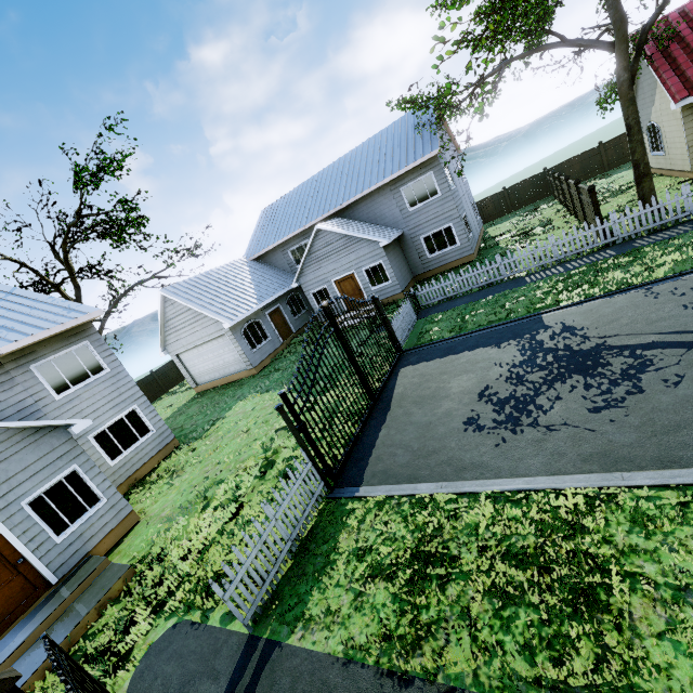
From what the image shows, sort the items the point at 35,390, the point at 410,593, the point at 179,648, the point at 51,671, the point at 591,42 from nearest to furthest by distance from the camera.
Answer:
the point at 410,593 → the point at 179,648 → the point at 51,671 → the point at 35,390 → the point at 591,42

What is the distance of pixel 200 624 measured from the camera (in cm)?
620

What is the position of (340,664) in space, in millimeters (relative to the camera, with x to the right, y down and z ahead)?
(-77, 4135, 4508)

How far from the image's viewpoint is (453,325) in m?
13.4

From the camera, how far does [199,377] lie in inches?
886

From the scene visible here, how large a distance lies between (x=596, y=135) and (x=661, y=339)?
82393mm

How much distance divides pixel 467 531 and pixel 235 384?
56.0 ft

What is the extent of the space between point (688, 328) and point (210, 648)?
35.8 feet

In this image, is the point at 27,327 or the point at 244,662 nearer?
the point at 244,662

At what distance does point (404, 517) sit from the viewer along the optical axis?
6164 millimetres

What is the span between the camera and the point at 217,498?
9.76 m

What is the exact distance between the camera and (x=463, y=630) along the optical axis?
423cm

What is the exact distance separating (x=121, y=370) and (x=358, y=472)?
11.1 m

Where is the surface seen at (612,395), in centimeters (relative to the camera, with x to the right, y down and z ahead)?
(507, 94, 661)

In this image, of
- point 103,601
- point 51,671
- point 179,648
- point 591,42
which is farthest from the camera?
point 591,42

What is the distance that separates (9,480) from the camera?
27.4 feet

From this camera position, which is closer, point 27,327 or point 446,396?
point 446,396

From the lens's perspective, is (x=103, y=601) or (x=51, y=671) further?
(x=103, y=601)

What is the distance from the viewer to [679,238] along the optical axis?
11.0 metres

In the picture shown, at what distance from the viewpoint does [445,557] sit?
17.1 feet

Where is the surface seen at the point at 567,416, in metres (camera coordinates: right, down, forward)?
(4.26, 1.34, 6.66)

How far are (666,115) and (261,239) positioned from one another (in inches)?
923

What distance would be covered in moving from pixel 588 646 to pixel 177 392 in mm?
28143
